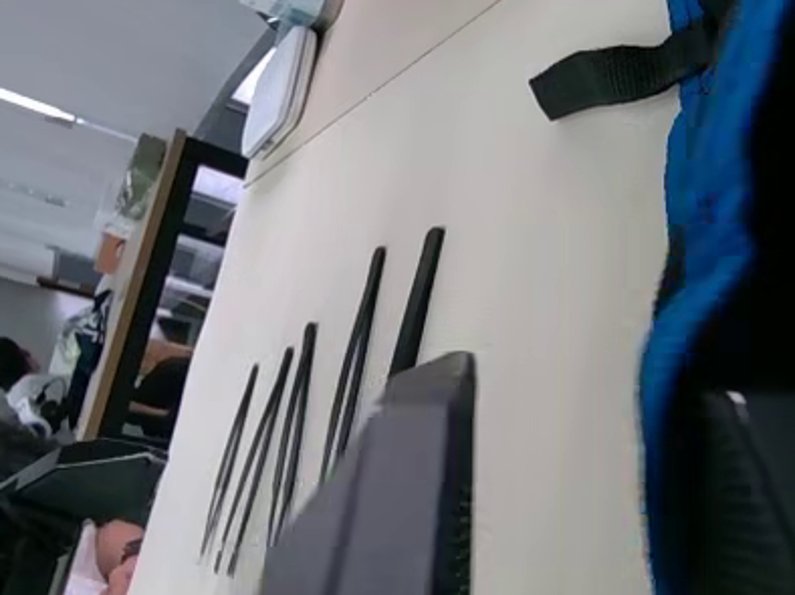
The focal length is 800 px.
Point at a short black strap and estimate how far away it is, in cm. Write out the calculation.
Position in the image: (624, 73)
Endpoints: (621, 47), (635, 99)
Size in the image = √((635 − 621)² + (99 − 47)²) = 54 px
True size ≈ 1.3 cm
Depth = focal length × true size / size in the image = 800 × 1.3 / 54 = 19.3 cm
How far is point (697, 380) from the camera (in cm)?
8.6
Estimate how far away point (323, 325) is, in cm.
38.8
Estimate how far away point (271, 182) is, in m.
0.616
